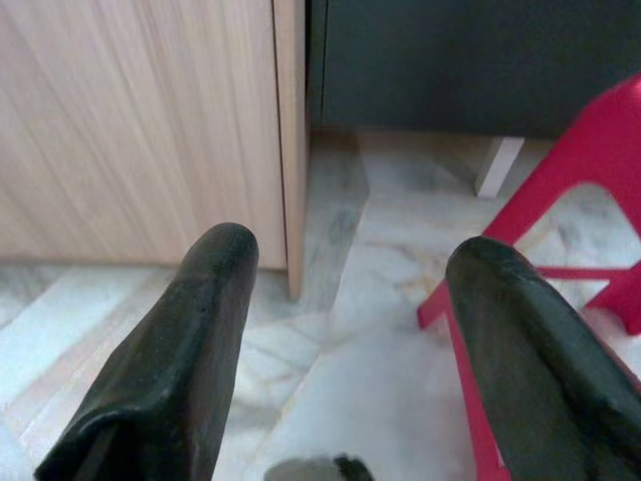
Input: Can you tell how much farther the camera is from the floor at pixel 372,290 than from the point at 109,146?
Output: 26.7 centimetres
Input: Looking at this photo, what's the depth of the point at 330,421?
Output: 54.2 centimetres
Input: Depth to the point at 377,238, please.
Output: 75.2 centimetres
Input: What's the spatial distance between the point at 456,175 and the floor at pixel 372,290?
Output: 36.0 centimetres
